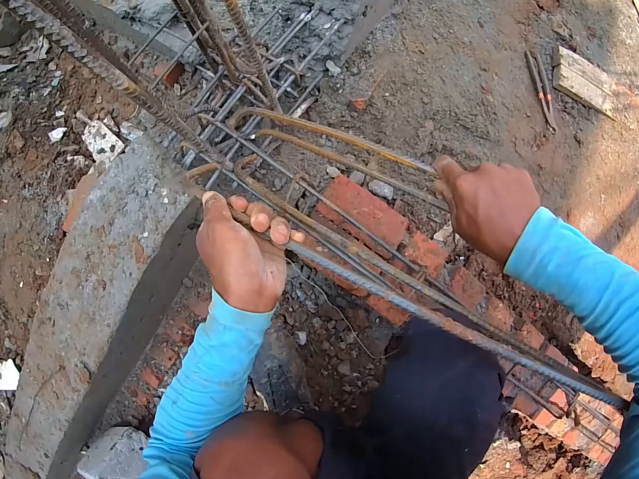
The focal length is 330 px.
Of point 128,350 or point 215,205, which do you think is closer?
point 215,205

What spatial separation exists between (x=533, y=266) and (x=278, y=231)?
22.6cm

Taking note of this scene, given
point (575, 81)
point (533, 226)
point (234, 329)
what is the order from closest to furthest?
point (533, 226) < point (234, 329) < point (575, 81)

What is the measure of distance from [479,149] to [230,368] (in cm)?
61.8

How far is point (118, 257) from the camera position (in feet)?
1.245

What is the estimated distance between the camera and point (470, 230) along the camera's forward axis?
0.273m

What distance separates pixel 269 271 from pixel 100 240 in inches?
10.65

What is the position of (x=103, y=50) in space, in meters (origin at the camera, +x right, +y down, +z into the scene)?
(-0.159, -0.137, 0.170)

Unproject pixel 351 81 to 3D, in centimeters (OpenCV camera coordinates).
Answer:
(6.1, -28.4, 54.0)

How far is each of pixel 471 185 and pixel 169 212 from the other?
35.0cm

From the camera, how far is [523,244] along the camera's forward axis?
0.773 ft

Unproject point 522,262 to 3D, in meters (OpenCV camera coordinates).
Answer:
(0.172, 0.023, 0.237)

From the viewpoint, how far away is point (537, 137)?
618mm

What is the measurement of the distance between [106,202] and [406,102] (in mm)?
557

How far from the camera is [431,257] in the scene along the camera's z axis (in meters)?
0.567

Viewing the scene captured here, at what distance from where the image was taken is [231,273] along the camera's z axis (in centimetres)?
27.3

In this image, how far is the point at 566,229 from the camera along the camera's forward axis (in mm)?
231

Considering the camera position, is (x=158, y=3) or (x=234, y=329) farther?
(x=158, y=3)

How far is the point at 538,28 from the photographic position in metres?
0.576

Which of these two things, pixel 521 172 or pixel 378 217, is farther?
pixel 378 217

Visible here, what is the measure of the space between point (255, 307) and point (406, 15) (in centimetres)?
63.5

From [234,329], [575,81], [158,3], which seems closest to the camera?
[234,329]

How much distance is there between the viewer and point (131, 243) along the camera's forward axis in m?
0.382
